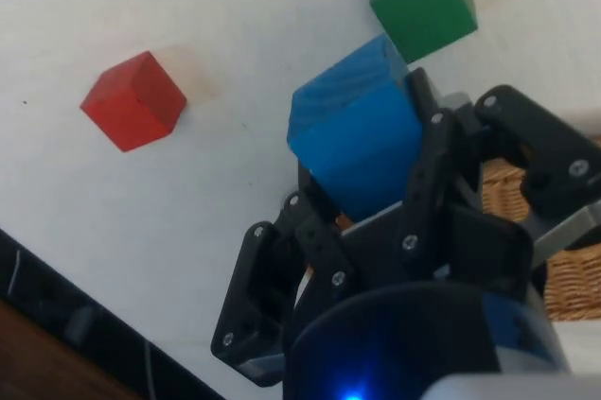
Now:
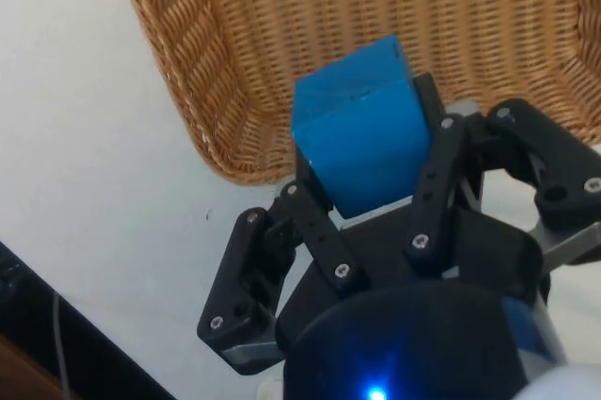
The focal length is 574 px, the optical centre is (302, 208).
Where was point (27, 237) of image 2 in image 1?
[176, 343]
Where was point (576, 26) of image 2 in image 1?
out of view
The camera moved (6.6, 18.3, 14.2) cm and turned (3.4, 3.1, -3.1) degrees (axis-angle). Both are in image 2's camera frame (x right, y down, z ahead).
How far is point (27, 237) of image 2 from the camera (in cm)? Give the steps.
In image 1: (176, 343)
Lens distortion: small
Without the rotation = (176, 343) rotated by (-3.4, -3.1, 3.1) degrees = (132, 374)
Shift in y = 374 - 237 = 137 px
Pixels from centre = 374 - 208 = 166 px
Depth = (focal length * move down - pixels from centre * move ahead) / shift = (574 * 18.3 - 166 * 14.2) / 137 = (10504.2 - 2357.2) / 137 = 8147 / 137 = 59.5 cm
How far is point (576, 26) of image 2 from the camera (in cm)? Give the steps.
In image 1: out of view, so can't triangulate
Depth by eye ≈ 38.5 cm
